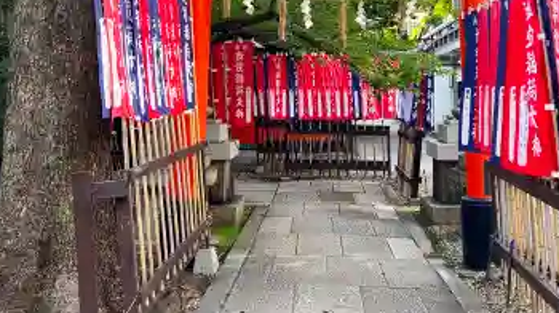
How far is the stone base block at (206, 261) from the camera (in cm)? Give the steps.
Edge pixels: (210, 245), (210, 277)
Actual size ≈ 31.0 cm
Size in the image = 277 - 245 = 32 px
Focal length ≈ 630 px
Distance = focal length · actual size / size in the image = 630 · 31.0 / 32 = 610.3 cm
